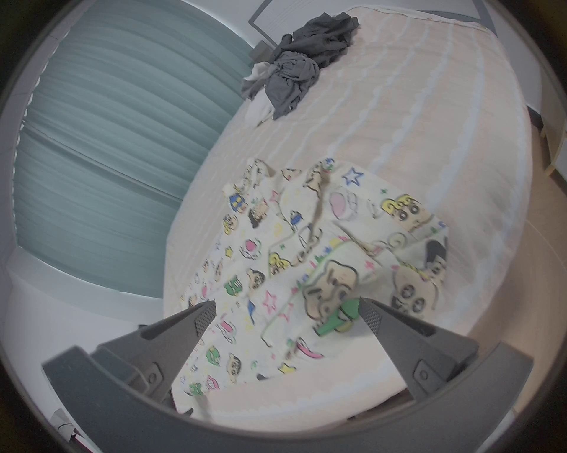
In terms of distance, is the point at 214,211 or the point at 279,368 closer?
the point at 279,368

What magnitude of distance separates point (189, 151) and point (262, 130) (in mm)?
1181

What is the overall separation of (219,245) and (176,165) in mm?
1361

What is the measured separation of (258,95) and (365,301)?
0.61 meters

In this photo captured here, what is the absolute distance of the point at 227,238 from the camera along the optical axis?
12.81 inches

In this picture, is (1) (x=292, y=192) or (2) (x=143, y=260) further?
(2) (x=143, y=260)

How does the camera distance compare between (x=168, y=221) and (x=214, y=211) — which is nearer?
(x=214, y=211)

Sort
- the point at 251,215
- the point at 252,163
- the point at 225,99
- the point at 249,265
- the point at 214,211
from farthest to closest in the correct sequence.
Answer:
the point at 225,99 → the point at 214,211 → the point at 252,163 → the point at 251,215 → the point at 249,265

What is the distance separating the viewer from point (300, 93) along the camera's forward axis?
13.29 inches

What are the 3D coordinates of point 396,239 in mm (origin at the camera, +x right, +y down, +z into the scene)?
(106, 12, 123)

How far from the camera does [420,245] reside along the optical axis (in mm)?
108

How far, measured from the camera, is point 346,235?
144 millimetres

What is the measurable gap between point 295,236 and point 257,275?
0.09 meters

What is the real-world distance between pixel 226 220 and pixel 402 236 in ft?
1.05

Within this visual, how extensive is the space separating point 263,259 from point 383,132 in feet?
0.84

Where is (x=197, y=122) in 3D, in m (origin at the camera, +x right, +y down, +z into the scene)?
(-0.780, -0.941, 1.106)

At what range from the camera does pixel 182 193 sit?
1.36 metres

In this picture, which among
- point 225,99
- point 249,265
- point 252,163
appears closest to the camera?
point 249,265

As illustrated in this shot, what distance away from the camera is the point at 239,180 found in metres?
0.40

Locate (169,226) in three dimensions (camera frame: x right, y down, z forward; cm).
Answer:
(-125.7, -0.4, 145.2)

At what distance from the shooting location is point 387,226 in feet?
0.43

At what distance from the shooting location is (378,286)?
0.11 meters

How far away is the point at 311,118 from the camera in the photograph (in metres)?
0.28
